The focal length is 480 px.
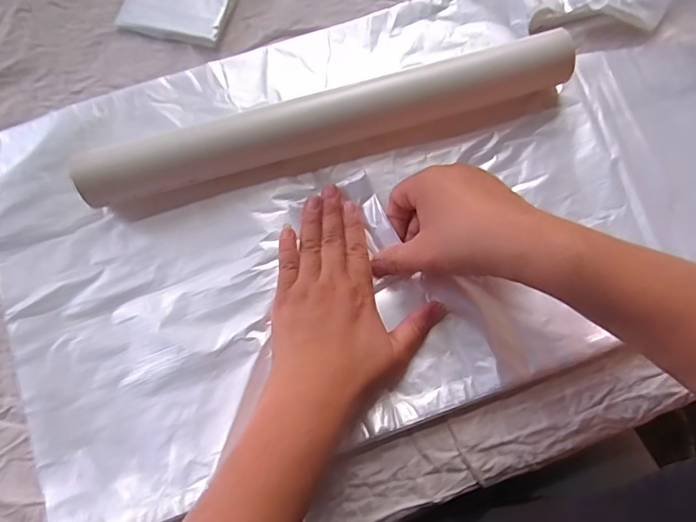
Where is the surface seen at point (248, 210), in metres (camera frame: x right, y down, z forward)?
(-0.073, -0.037, 0.361)

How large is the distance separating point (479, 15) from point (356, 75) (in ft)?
0.370

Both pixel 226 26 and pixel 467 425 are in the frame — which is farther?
pixel 226 26

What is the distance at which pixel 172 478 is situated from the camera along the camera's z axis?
1.012 feet

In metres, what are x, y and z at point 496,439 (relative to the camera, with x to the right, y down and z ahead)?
(0.104, 0.124, 0.324)

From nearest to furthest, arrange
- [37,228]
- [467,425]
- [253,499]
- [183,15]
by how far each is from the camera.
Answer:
[253,499] → [467,425] → [37,228] → [183,15]

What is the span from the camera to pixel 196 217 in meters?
0.364

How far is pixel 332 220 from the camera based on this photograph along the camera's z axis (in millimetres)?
350

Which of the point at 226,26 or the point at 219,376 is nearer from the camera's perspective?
the point at 219,376

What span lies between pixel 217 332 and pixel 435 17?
30.3cm

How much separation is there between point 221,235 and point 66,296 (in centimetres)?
11.8

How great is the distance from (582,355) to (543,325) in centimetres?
3.3

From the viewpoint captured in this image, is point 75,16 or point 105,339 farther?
point 75,16

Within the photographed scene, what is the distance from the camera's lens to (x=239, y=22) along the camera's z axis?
1.361ft

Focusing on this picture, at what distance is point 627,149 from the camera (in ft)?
1.189

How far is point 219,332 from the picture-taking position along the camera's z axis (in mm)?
333

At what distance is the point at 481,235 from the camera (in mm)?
276

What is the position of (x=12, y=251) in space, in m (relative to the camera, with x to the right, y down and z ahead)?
(-0.241, -0.006, 0.354)

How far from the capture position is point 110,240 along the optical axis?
360 millimetres

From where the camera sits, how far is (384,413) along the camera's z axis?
315 mm

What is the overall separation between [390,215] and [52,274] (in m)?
0.247

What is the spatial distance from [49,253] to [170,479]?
184 millimetres

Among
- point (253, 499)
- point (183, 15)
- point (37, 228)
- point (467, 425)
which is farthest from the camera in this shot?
point (183, 15)
